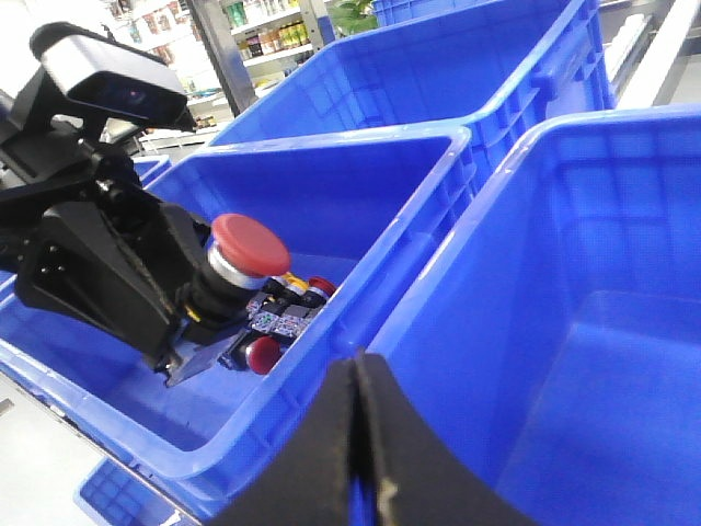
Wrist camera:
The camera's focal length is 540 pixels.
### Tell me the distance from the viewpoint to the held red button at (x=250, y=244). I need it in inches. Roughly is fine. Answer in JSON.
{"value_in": 9}

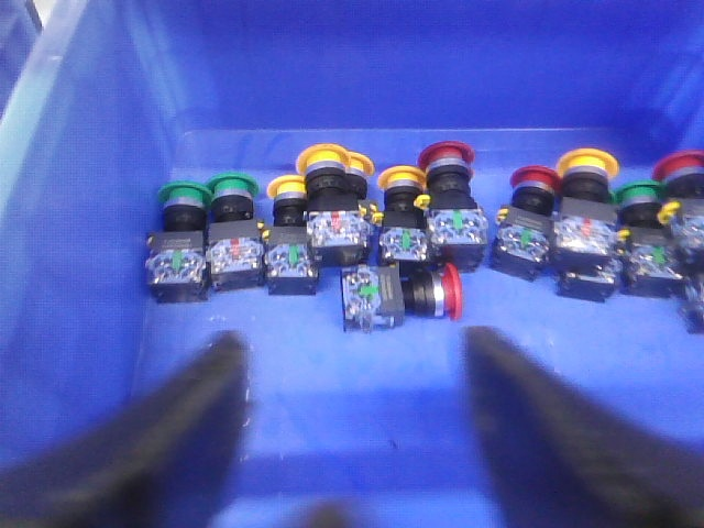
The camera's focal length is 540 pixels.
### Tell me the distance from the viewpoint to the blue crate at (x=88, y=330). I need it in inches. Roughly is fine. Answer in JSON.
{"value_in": 11}

